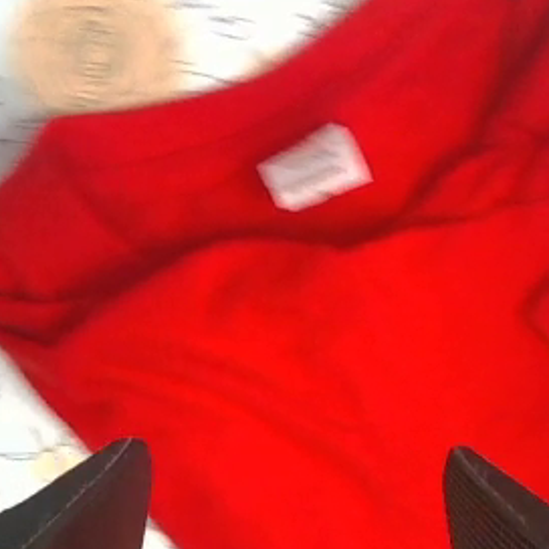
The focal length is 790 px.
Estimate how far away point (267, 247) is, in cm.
23.3
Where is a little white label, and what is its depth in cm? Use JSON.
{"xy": [323, 166], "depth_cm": 22.6}
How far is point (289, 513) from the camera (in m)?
0.276
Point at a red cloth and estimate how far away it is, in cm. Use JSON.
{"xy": [511, 297], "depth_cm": 27.8}
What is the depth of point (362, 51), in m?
0.238
